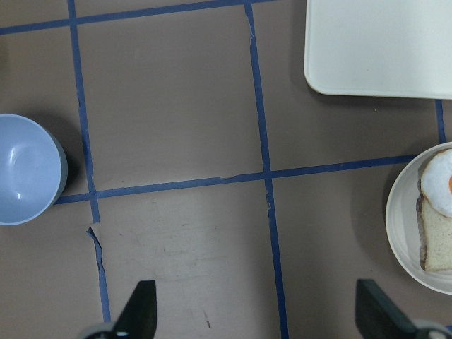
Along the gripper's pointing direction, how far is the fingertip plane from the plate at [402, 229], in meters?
~0.275 m
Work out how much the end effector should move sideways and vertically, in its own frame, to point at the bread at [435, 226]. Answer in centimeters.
25.4 cm right and 4.4 cm down
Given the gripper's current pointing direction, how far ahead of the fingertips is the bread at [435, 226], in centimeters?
~26.2 cm
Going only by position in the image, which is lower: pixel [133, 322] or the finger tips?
pixel [133, 322]
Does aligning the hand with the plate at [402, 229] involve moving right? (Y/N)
Y
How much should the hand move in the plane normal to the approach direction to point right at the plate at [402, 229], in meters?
0.219 m right and 0.053 m down
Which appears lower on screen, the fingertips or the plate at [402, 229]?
the fingertips
